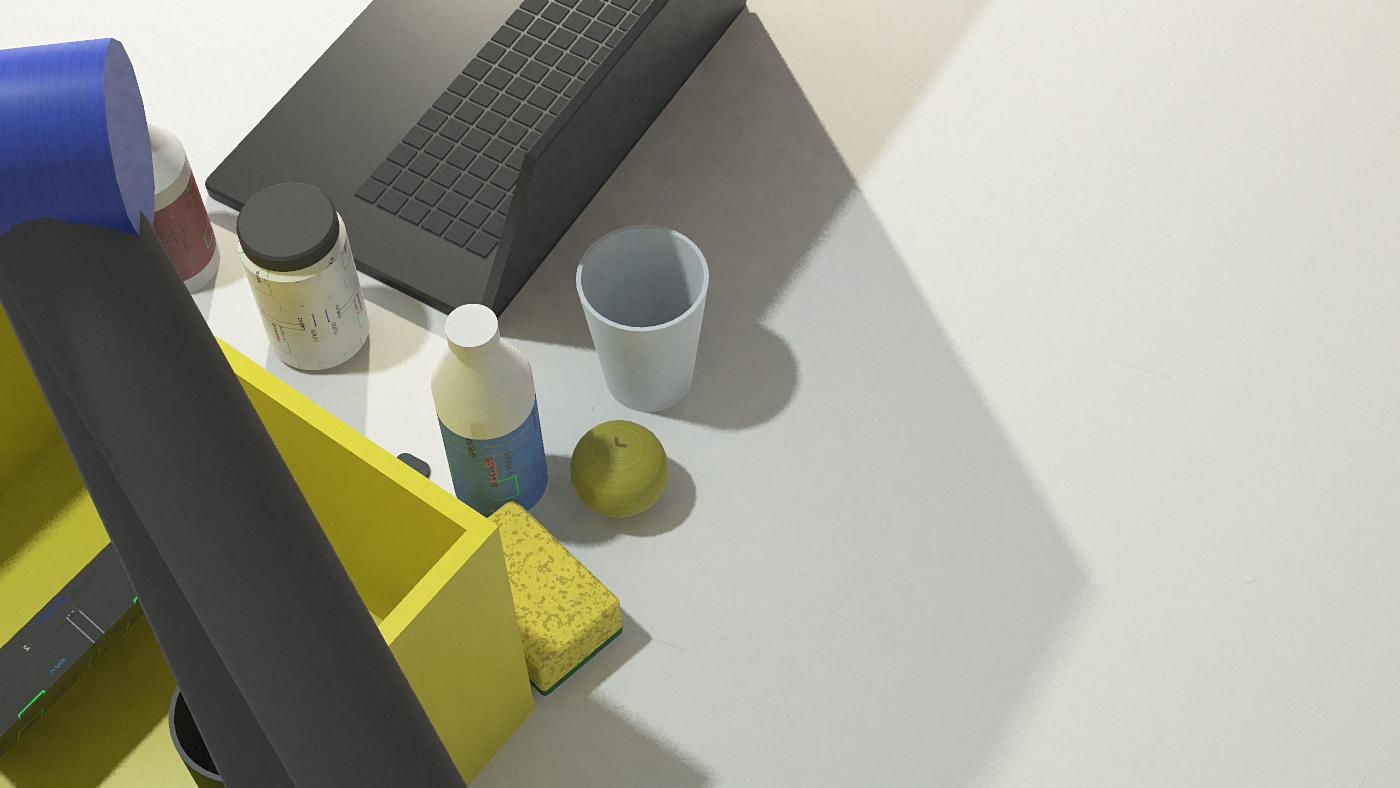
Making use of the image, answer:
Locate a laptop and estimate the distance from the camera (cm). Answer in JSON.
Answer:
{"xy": [463, 128], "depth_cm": 143.1}

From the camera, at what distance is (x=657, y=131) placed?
56.85 inches

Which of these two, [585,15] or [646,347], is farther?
[585,15]

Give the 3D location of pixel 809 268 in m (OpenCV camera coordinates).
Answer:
(0.075, -0.086, 1.373)

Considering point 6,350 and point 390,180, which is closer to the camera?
point 6,350

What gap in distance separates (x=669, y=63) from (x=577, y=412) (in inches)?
9.81

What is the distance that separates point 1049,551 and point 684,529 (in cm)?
22.9

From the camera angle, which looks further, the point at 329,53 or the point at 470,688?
the point at 329,53

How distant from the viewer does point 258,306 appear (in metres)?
1.291

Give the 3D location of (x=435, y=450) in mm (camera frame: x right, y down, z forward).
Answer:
(-172, 37, 1297)

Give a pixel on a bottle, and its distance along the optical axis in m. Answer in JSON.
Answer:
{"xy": [489, 416], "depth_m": 1.154}

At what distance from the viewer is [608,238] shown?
125.3 centimetres

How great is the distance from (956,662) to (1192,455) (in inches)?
8.59

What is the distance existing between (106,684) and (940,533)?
52.1 cm

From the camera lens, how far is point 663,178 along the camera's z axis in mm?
1420

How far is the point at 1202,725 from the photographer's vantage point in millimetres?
1182

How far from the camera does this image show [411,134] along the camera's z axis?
1429 mm

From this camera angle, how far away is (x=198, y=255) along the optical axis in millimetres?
1350

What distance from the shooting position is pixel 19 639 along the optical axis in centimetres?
111.9
